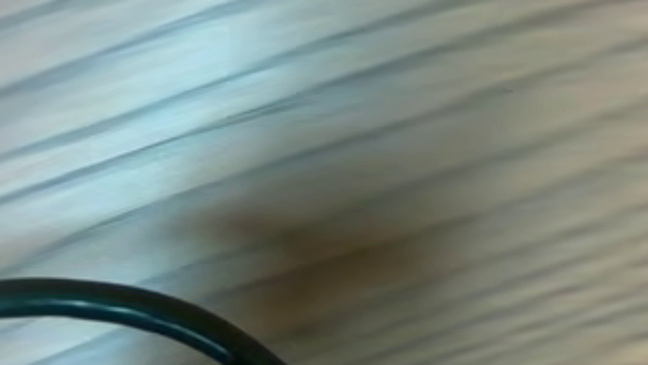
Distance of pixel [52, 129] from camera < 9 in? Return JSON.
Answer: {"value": true}
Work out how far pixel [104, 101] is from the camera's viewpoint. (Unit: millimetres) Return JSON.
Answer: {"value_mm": 128}
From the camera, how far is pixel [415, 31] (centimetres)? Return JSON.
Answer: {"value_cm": 13.4}
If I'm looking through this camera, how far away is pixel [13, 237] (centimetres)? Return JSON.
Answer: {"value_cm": 12.7}
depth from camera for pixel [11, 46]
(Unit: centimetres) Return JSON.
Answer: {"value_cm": 12.7}
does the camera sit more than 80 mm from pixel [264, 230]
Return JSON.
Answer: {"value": true}
